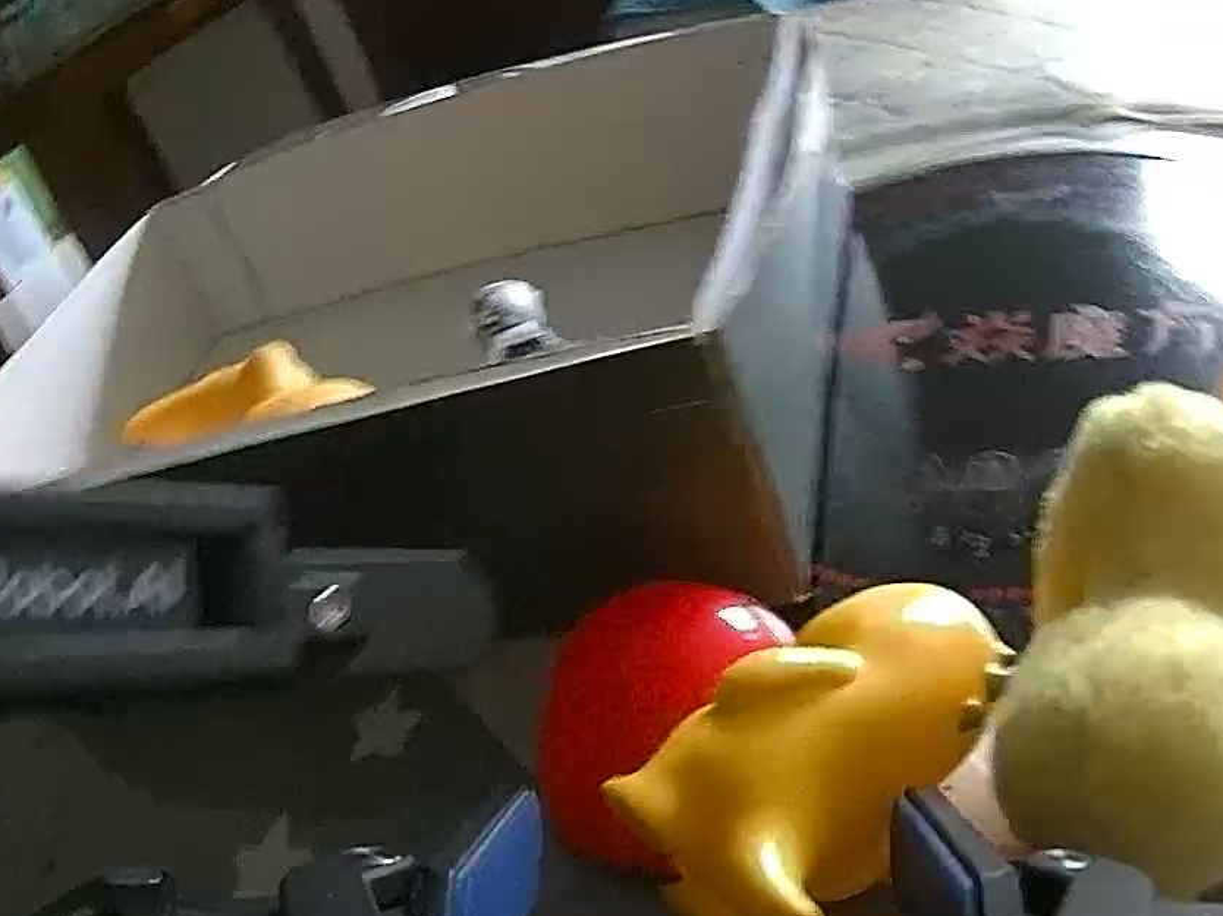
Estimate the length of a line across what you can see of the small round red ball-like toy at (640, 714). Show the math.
Actual size ~ 5.6 cm
Endpoints: (572, 851), (705, 585)
Size in the image = sqrt((705 - 572)**2 + (851 - 585)**2) = 297 px
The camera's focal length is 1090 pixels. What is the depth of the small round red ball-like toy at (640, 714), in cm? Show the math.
Depth = focal length * actual size / size in the image = 1090 * 5.6 / 297 = 20.6 cm
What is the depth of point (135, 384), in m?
0.386
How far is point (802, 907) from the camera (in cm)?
13.0
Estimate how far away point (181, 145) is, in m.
2.564
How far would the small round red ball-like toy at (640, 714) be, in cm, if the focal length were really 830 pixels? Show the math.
Depth = focal length * actual size / size in the image = 830 * 5.6 / 297 = 15.6 cm
